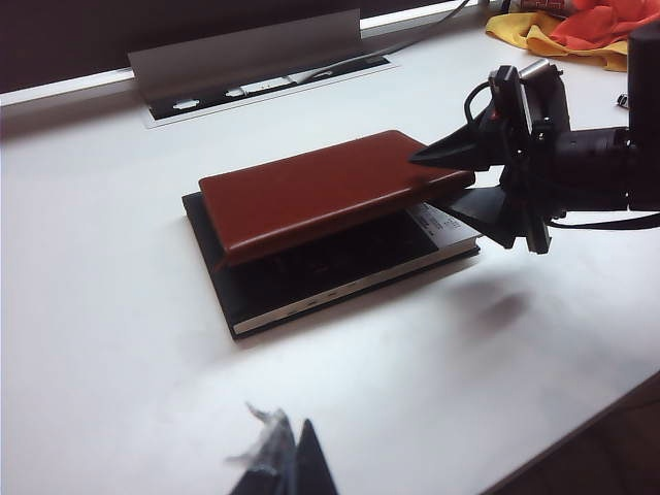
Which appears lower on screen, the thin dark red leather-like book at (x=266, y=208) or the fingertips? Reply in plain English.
The fingertips are lower in the 2D image.
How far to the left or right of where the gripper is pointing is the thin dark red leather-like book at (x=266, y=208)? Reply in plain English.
Should be 2.2 in to the left.
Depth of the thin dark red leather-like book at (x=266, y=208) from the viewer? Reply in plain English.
About 16.0 in.
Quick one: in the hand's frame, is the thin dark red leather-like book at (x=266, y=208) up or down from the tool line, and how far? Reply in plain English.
Move 3.4 in down.
